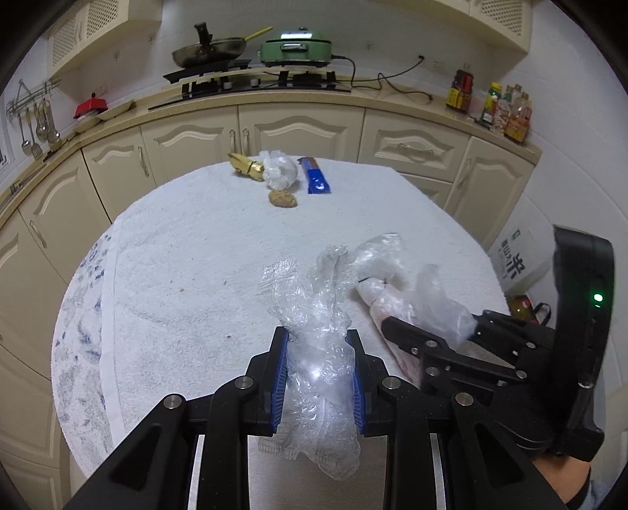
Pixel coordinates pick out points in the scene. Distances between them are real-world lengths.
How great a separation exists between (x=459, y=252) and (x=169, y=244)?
377mm

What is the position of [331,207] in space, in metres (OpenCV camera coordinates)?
(0.022, -0.094, 0.333)

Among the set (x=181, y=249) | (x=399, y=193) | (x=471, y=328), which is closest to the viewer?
(x=471, y=328)

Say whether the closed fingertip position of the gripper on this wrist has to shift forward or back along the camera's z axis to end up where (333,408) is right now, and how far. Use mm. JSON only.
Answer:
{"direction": "back", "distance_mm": 26}

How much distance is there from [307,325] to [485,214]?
118.0cm

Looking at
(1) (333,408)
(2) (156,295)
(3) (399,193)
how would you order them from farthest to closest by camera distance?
(3) (399,193) > (2) (156,295) > (1) (333,408)

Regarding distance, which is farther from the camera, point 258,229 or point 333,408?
point 258,229

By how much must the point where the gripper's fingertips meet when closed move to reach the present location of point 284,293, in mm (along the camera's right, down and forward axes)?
(-17, -24, 6)

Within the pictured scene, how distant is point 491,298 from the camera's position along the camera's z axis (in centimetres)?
23.2

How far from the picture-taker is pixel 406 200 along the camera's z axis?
351 mm

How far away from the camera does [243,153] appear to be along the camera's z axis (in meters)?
0.777

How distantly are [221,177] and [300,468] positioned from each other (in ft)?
1.398

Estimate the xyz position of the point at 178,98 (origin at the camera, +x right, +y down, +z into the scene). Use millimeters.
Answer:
(-619, -796, 763)

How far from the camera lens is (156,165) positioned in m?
0.774

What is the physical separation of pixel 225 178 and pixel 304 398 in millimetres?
388

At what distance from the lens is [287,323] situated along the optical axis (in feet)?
0.422

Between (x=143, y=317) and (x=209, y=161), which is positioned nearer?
(x=143, y=317)

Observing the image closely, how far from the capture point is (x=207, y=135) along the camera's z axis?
71.1cm

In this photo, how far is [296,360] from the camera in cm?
11.9

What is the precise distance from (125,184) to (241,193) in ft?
3.063

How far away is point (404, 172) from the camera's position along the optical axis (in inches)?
32.44

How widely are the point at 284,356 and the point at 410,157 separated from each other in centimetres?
89.1

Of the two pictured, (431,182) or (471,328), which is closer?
(471,328)

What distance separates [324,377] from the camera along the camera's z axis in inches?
4.38

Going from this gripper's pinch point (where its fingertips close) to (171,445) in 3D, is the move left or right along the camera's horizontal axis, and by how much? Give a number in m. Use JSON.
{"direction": "left", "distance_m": 0.040}

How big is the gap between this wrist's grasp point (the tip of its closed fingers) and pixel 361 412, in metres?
0.062

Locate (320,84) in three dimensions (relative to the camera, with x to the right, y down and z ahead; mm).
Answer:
(20, -756, 762)
